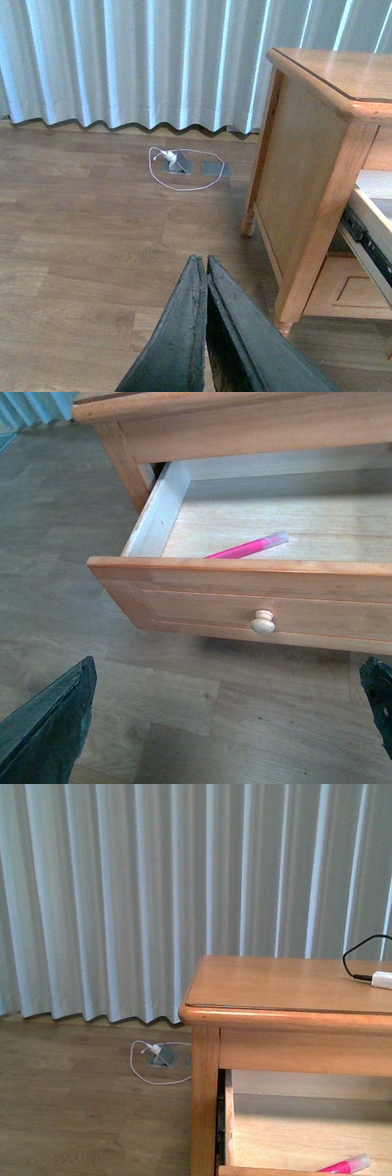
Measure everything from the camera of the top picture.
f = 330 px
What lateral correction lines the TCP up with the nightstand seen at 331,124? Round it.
8 in right, more or less.
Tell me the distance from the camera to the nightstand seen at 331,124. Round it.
Around 17 in.
